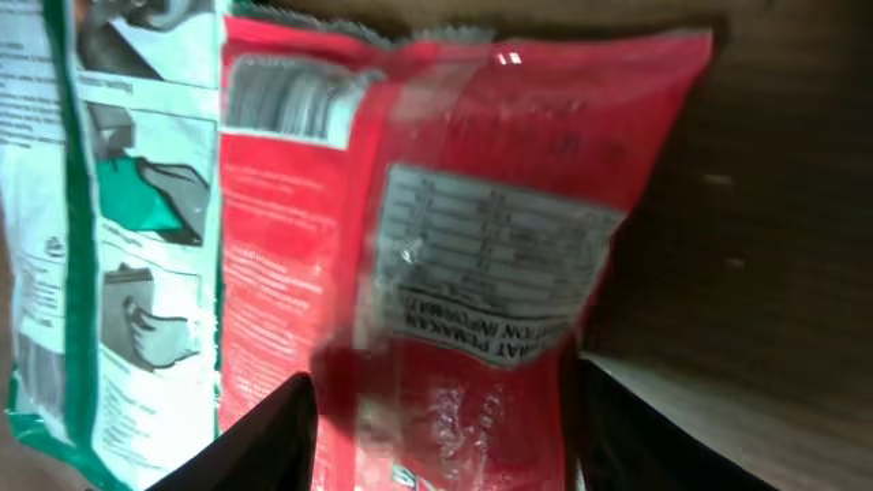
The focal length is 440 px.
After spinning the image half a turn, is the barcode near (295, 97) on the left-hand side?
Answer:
No
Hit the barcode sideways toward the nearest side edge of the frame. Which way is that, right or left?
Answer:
Left
